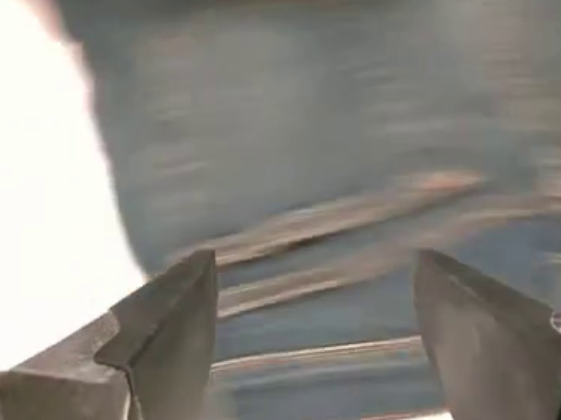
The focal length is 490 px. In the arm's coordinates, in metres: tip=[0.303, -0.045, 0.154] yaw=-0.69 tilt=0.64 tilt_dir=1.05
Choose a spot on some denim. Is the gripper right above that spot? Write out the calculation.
Denim: pixel (454, 87)
Going straight down, the gripper lands at: (328, 307)
Offset right in the image ~ 0.076 m
Offset up in the image ~ 0.121 m
Image right, in the arm's axes = (cos(yaw), sin(yaw)) = (cos(-0.69), sin(-0.69)) = (0.771, -0.637)
Image up, in the arm's axes = (-sin(yaw), cos(yaw)) = (0.637, 0.771)
Move = offset right * image right + offset up * image up = 0.076 * (0.771, -0.637) + 0.121 * (0.637, 0.771) = (0.136, 0.045) m
Target = tip + move = (0.303, -0.045) + (0.136, 0.045) = (0.439, 0.000) m
Distance to move = sqrt(0.136**2 + 0.045**2) = 0.143 m
Lined up (within 0.02 m)? 0.143 >= 0.02, so no
